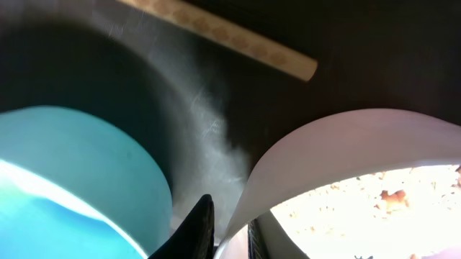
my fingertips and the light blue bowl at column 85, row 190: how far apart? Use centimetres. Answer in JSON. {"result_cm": 5.2}
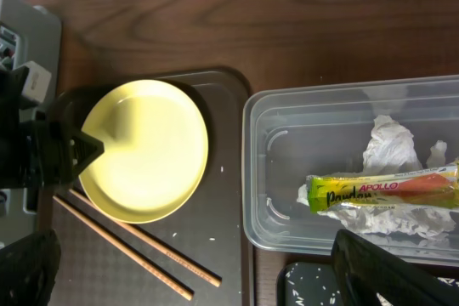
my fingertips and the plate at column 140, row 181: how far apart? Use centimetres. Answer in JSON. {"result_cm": 28.0}
